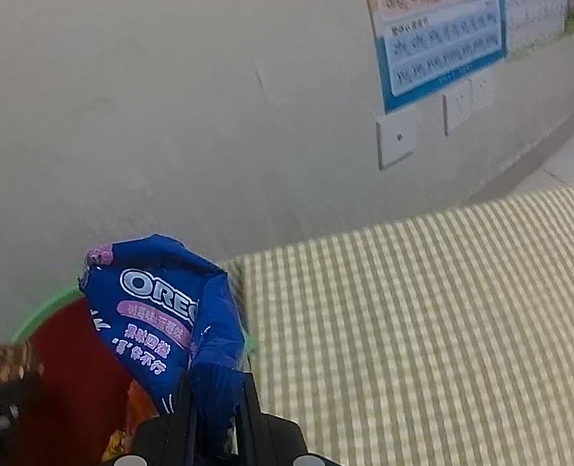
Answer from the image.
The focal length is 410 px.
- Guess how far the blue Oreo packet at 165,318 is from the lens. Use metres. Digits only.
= 0.143
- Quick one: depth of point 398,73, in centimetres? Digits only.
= 60.7
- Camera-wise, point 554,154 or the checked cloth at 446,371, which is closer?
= checked cloth at 446,371
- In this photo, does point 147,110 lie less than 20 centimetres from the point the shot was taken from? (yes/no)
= No.
